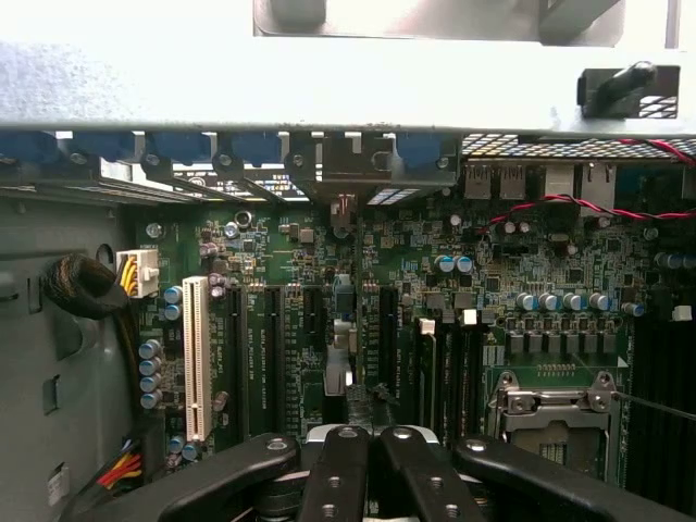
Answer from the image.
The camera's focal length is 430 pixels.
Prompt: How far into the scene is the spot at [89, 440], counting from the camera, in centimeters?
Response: 20.0 centimeters

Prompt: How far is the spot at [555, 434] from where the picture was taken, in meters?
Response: 0.239 meters

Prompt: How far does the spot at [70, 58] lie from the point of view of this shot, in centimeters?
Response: 7.7 centimeters

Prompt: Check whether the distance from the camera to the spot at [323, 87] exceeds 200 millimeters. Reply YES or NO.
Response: NO

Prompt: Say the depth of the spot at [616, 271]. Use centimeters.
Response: 23.5 centimeters

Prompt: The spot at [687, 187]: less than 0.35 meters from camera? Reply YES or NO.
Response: YES

